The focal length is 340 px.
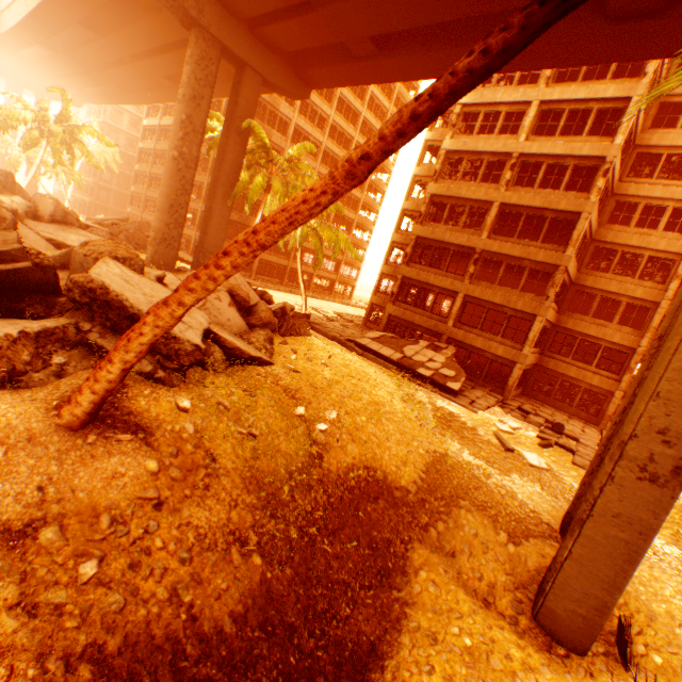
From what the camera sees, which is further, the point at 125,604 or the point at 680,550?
the point at 680,550

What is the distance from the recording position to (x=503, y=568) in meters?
9.25

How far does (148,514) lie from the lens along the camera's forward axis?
17.2 feet

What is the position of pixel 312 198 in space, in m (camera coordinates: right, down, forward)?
(-0.31, -1.56, 3.73)

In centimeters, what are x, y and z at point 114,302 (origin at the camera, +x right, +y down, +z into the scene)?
(-477, -82, 718)

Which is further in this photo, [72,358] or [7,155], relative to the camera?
[7,155]

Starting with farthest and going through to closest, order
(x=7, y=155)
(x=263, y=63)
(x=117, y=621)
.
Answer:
1. (x=7, y=155)
2. (x=263, y=63)
3. (x=117, y=621)

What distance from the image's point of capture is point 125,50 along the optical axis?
27.5 metres

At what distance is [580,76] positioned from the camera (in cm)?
1936

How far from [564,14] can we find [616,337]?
2502cm

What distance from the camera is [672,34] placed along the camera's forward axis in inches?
471

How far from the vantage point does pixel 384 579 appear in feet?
26.1

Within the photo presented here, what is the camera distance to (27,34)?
101 feet

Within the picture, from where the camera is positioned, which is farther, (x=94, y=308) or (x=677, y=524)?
(x=677, y=524)

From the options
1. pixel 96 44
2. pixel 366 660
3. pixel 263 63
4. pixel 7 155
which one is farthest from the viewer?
pixel 7 155

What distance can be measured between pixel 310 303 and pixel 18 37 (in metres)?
37.0

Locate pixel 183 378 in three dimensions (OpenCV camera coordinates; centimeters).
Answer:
(-338, 81, 733)

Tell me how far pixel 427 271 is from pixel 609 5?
14.6 meters

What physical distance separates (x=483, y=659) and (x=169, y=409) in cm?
798

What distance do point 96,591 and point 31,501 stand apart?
1.44 meters

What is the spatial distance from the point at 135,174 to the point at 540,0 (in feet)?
196

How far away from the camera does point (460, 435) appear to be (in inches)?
574

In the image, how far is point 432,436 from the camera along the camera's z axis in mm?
12703
